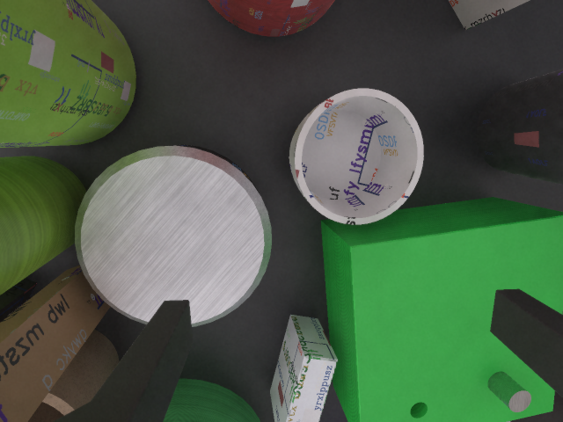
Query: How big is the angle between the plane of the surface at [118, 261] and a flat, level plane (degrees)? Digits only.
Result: 0
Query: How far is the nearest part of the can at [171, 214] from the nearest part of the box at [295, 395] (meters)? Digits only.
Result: 0.038
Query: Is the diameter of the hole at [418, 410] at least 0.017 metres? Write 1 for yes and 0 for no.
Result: 0
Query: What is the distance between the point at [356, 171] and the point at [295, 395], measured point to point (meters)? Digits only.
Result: 0.118
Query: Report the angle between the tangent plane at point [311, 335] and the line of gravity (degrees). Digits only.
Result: 0
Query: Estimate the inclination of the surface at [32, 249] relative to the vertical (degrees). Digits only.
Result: 1
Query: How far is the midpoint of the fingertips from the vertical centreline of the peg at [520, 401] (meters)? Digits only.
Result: 0.119
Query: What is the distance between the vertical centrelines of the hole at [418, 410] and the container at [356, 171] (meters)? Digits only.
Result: 0.128
